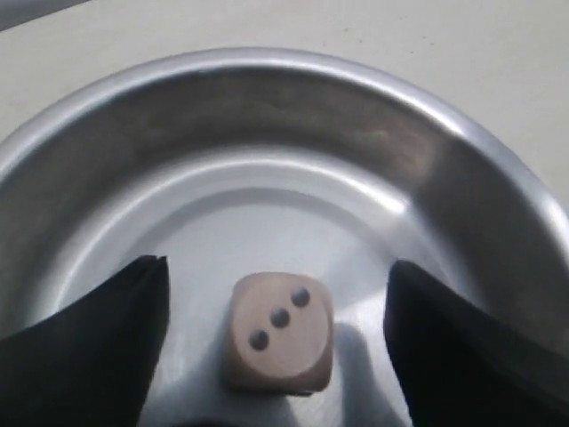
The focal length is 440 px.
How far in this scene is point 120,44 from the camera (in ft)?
0.672

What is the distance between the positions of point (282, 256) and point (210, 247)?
26mm

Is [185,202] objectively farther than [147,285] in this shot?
Yes

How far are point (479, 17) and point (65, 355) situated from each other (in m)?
0.239

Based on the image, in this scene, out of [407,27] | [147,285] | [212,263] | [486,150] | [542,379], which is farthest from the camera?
[407,27]

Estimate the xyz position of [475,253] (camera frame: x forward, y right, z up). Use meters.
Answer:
(0.145, 0.063, -0.020)

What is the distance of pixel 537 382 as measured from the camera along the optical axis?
0.205ft

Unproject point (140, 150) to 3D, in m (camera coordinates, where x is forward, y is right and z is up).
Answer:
(0.156, -0.050, 0.015)

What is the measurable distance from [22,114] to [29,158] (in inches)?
2.81

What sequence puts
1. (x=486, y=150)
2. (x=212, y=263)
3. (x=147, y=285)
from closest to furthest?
(x=147, y=285)
(x=486, y=150)
(x=212, y=263)

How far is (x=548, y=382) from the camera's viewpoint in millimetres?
63

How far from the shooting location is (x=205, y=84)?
0.149m

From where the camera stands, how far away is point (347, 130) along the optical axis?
161mm

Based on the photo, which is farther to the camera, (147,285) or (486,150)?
(486,150)

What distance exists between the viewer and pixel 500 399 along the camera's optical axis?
0.211 feet

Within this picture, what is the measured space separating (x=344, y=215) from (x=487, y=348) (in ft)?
0.309

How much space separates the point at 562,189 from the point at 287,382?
0.472 feet

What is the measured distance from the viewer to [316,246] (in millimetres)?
161

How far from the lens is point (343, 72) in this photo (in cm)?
14.7

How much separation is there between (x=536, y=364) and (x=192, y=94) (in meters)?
0.123

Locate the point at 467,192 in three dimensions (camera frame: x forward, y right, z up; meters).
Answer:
(0.142, 0.060, 0.000)

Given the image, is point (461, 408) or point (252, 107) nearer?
point (461, 408)

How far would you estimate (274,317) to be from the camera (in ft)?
0.381
